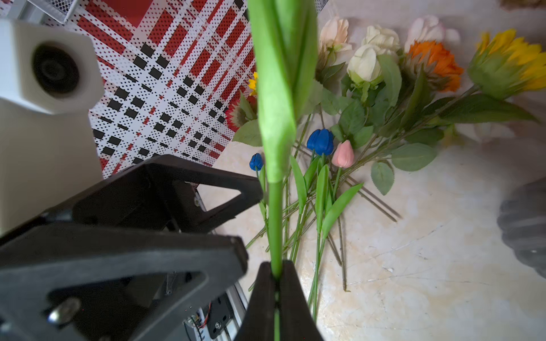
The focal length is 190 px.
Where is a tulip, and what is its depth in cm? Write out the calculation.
Location: (344, 155)
Opposite edges: (339, 167), (350, 144)
Apparent span = sqrt((350 - 339)**2 + (167 - 144)**2) = 25 px
Physical span ~ 4.1 cm
Depth = focal length * physical span / apparent span = 190 * 4.1 / 25 = 31.2 cm
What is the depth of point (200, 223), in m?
0.146
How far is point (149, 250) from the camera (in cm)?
7.3
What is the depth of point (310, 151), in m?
0.418
